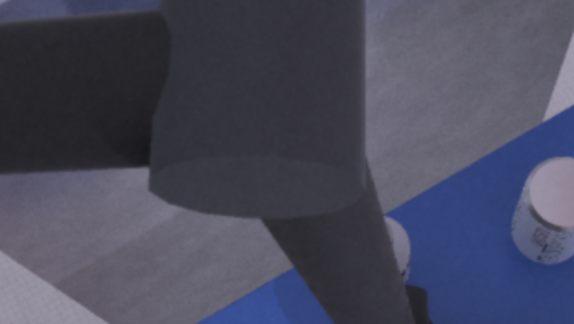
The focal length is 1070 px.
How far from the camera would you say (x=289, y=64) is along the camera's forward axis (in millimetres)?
333

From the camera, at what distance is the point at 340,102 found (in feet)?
1.116

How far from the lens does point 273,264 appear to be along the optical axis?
1421mm

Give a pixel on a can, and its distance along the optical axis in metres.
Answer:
(556, 210), 0.870 metres

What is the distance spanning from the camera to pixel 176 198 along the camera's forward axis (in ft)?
1.205

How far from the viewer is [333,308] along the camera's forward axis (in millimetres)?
620

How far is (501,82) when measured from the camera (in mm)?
1256
